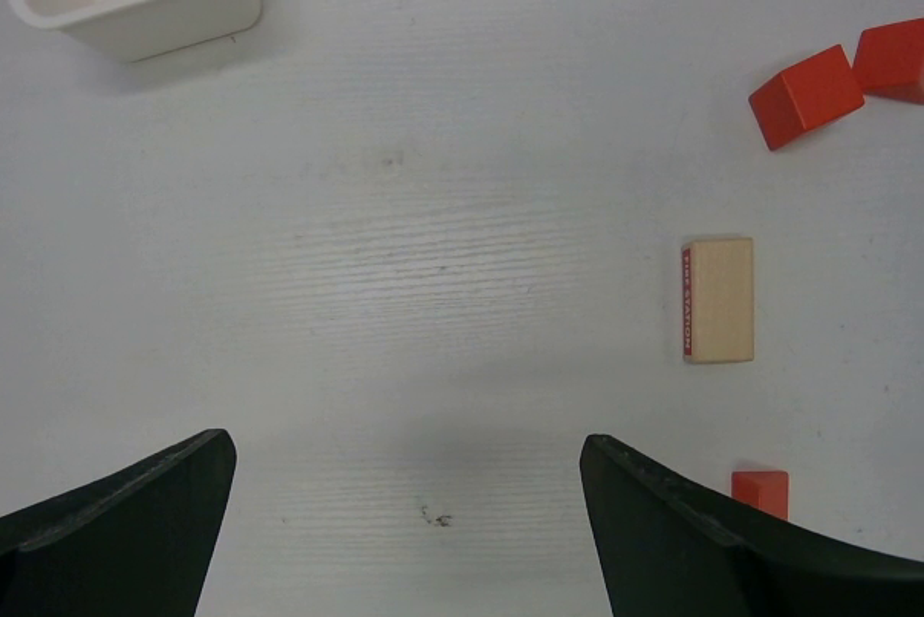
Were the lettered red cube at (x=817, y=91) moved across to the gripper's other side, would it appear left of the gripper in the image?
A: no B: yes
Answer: B
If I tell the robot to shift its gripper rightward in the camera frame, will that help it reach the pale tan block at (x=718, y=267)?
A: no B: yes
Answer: B
